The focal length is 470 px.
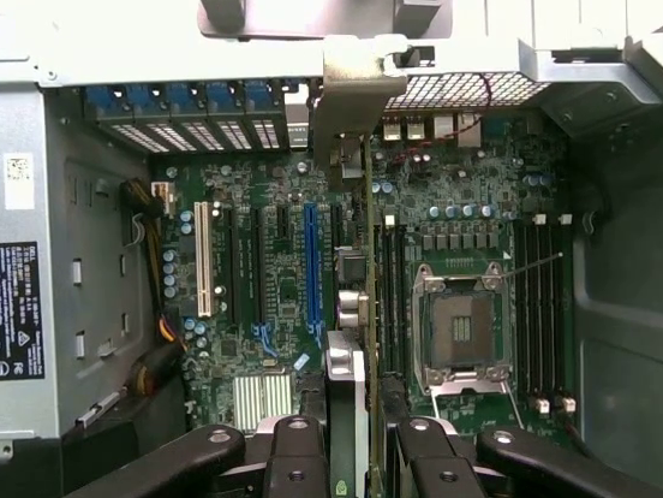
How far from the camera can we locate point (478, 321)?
37.2 cm

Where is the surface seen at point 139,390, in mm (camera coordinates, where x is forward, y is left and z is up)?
(292, 120, -88)

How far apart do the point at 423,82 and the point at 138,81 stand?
0.527ft

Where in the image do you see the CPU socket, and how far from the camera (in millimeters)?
(461, 326), 371 millimeters

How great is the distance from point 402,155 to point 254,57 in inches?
6.86

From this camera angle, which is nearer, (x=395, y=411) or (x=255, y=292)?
(x=395, y=411)

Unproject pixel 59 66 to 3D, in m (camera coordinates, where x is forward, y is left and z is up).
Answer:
(0.210, 0.124, 0.083)

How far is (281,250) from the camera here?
365 mm

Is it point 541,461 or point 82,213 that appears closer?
point 541,461

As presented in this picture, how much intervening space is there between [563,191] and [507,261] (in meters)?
0.071

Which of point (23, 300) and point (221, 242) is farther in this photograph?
point (221, 242)

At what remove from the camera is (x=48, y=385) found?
0.217m

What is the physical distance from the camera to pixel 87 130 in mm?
257

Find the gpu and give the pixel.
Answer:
(368,242)

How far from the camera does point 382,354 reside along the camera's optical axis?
36.8 cm

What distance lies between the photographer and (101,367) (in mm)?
266

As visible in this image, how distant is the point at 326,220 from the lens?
365 mm

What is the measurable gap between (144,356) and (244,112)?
0.168m

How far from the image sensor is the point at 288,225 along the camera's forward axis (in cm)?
36.4
